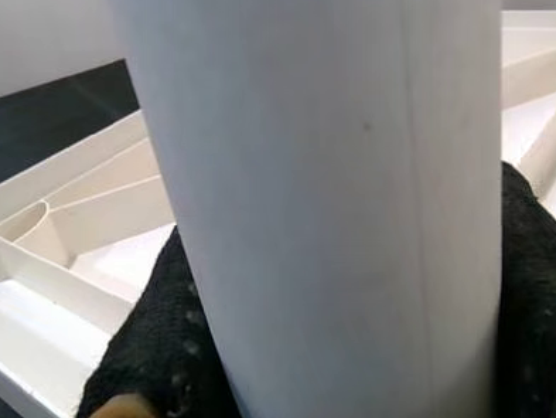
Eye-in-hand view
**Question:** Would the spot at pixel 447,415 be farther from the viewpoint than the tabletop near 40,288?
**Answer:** No.

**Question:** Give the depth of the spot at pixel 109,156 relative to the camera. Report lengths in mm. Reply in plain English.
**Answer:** Looking through the camera, the spot at pixel 109,156 is about 383 mm away.

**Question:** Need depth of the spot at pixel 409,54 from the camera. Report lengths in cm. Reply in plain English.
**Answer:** Along the camera's viewing axis, the spot at pixel 409,54 is 5.2 cm out.

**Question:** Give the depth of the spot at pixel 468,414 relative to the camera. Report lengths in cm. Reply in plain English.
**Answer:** The spot at pixel 468,414 appears at a camera distance of 6.4 cm.

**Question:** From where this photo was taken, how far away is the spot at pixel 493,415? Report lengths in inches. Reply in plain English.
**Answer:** The distance from the camera to the spot at pixel 493,415 is 2.6 in.

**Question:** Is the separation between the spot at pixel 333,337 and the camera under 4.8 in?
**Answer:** Yes.

